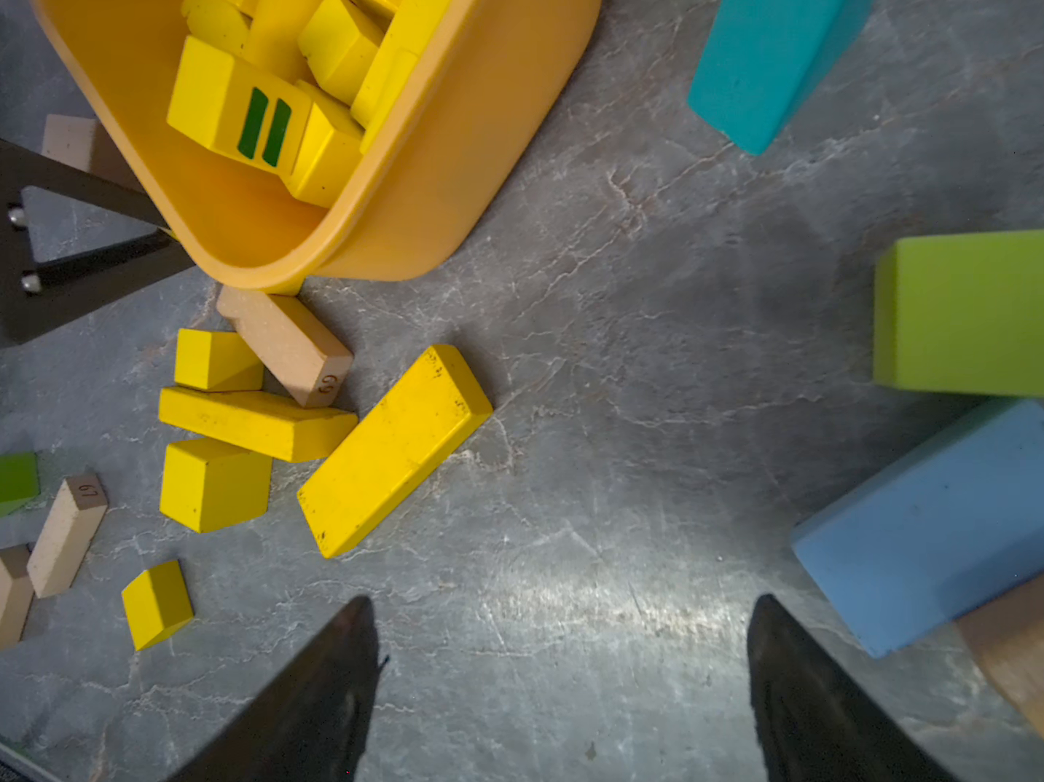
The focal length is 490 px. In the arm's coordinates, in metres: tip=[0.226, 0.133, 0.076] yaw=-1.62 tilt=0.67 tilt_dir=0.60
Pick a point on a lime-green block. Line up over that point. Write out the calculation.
Lime-green block: pixel (978, 298)
Spot straight below the gripper: (648, 535)
Gap right in the picture ≈ 0.075 m
Gap up in the picture ≈ 0.060 m
Picture right, in the arm's axes = (cos(yaw), sin(yaw)) = (cos(-1.62), sin(-1.62)) = (-0.049, -0.999)
Picture up, in the arm's axes = (-sin(yaw), cos(yaw)) = (0.999, -0.049)
Move = gap right * picture right + gap up * picture up = 0.075 * (-0.049, -0.999) + 0.060 * (0.999, -0.049) = (0.056, -0.078) m
Target = tip + move = (0.226, 0.133) + (0.056, -0.078) = (0.282, 0.055) m
Distance to move = sqrt(0.056^2 + (-0.078)^2) = 0.096 m
Lined up before moving (within 0.02 m)? 0.096 >= 0.02, so no
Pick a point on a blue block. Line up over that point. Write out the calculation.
Blue block: pixel (998, 499)
Spot straight below the gripper: (648, 535)
Gap right in the picture ≈ 0.081 m
Gap up in the picture ≈ 0.021 m
Picture right, in the arm's axes = (cos(yaw), sin(yaw)) = (cos(-1.62), sin(-1.62)) = (-0.049, -0.999)
Picture up, in the arm's axes = (-sin(yaw), cos(yaw)) = (0.999, -0.049)
Move = gap right * picture right + gap up * picture up = 0.081 * (-0.049, -0.999) + 0.021 * (0.999, -0.049) = (0.017, -0.082) m
Target = tip + move = (0.226, 0.133) + (0.017, -0.082) = (0.243, 0.051) m
Distance to move = sqrt(0.017^2 + (-0.082)^2) = 0.084 m
Lined up before moving (within 0.02 m)? 0.084 >= 0.02, so no
